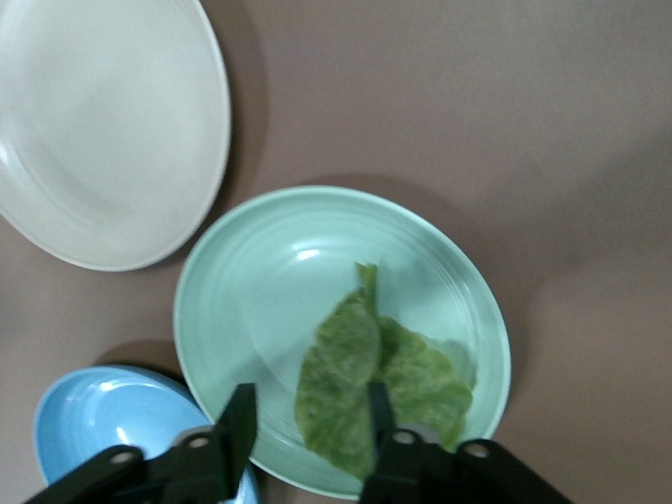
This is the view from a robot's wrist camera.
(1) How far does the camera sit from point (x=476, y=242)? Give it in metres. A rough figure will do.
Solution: 0.22
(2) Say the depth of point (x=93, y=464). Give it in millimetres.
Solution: 104
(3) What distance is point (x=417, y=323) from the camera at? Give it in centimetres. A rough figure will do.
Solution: 23
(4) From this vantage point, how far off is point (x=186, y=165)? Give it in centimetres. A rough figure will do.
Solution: 24
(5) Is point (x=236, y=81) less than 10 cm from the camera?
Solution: no
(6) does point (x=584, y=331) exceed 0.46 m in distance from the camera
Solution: no
